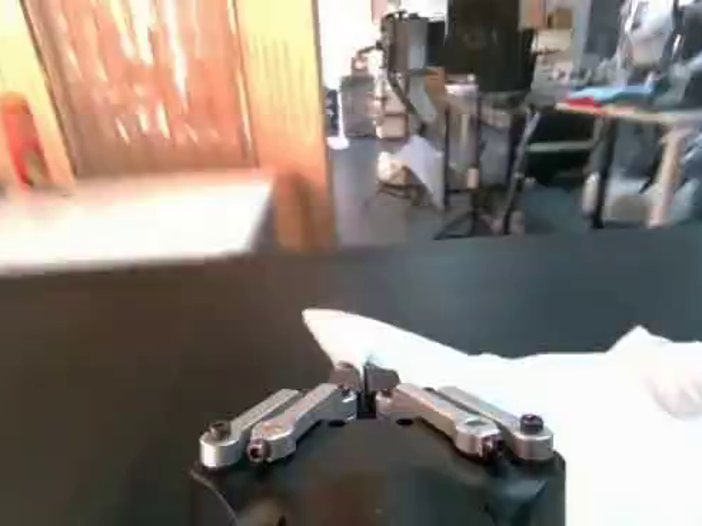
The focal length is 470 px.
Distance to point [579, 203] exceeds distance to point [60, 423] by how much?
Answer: 301.5 cm
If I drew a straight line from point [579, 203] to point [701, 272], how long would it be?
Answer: 312.9 cm
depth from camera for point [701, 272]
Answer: 52.6 cm
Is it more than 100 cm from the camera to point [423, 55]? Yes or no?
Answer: Yes
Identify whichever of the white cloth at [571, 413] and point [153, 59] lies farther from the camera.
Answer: Point [153, 59]
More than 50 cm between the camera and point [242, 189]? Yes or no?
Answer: Yes
